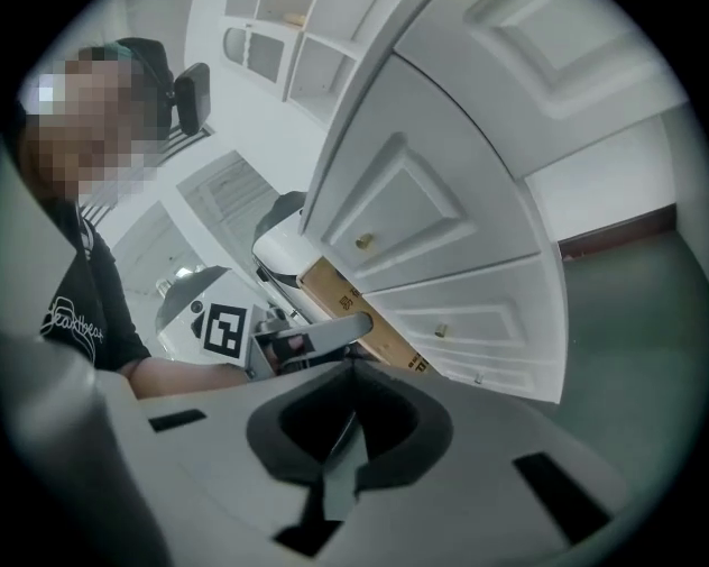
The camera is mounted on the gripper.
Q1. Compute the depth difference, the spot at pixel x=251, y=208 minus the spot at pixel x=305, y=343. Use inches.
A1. The gap is 104.0 inches.

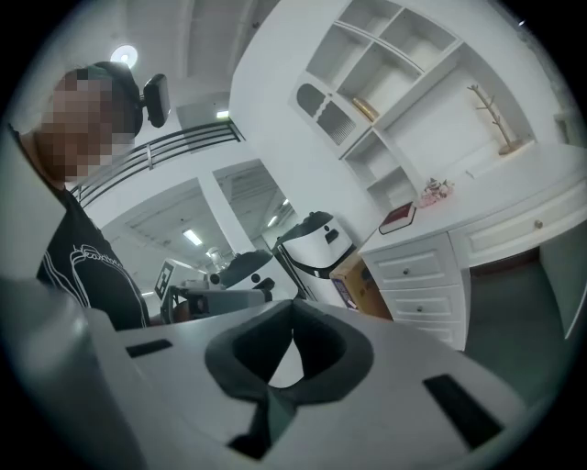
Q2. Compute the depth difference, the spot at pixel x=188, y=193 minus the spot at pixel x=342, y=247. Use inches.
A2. The gap is 35.5 inches.

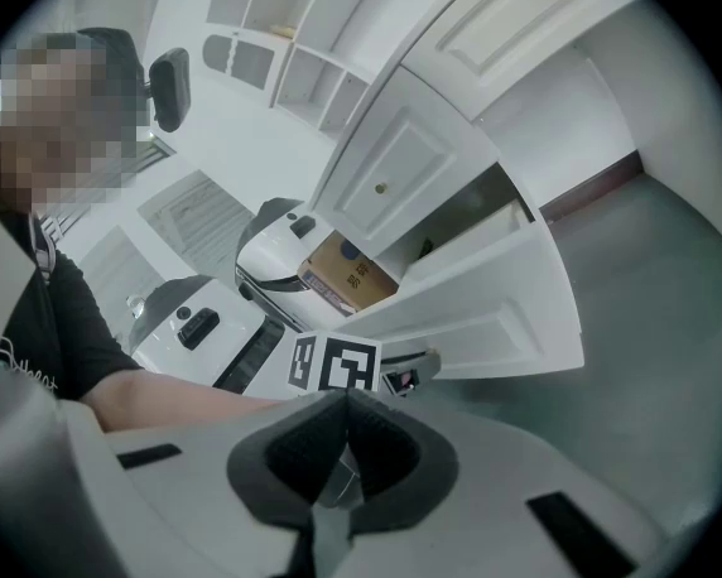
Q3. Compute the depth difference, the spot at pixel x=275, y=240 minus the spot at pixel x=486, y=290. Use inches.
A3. The gap is 26.3 inches.

